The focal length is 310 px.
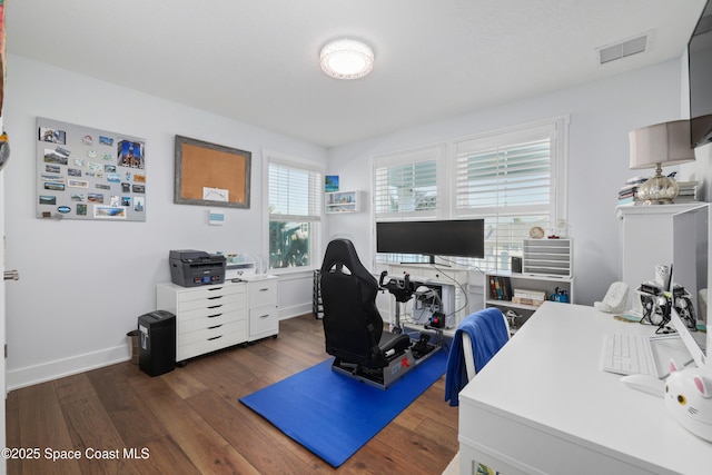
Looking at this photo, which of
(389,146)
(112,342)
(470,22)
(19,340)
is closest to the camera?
(470,22)

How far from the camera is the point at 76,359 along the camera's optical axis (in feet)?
8.62

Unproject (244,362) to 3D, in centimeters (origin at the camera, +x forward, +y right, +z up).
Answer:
(286, -105, -117)

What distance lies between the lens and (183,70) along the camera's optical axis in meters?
2.56

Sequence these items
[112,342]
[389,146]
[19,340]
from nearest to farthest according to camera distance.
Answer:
1. [19,340]
2. [112,342]
3. [389,146]

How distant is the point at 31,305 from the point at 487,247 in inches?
163

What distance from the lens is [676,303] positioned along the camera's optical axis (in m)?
1.24

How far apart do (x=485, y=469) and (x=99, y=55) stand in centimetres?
344

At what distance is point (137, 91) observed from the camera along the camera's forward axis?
2930mm

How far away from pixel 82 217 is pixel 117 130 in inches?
33.4

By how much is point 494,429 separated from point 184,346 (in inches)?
109

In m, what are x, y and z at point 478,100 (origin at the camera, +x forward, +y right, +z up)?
(3.15, 1.27, 1.41)

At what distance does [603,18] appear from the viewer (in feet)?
6.36

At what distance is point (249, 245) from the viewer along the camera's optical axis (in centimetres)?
386

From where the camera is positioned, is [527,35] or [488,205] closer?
[527,35]

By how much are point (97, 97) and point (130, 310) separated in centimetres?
197

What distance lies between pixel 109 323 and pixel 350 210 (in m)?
2.95

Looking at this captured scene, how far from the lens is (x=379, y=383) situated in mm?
2377

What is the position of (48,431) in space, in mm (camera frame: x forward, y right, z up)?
(1854, -1866, -1174)

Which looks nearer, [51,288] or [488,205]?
[51,288]

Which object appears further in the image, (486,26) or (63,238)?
(63,238)

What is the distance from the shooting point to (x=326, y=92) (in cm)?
296

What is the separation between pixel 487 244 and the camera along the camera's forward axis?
3.34m
